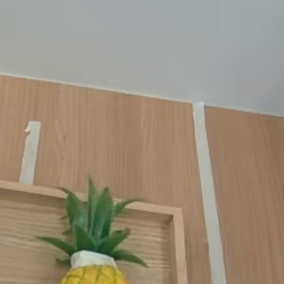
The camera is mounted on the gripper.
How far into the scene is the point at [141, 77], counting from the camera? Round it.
53 centimeters
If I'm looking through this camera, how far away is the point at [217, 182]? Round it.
49 centimeters
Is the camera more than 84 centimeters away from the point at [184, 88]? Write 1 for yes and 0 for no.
0
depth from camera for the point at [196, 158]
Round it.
50 centimeters
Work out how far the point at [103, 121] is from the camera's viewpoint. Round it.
51 centimeters
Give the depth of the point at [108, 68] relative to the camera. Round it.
52 centimeters
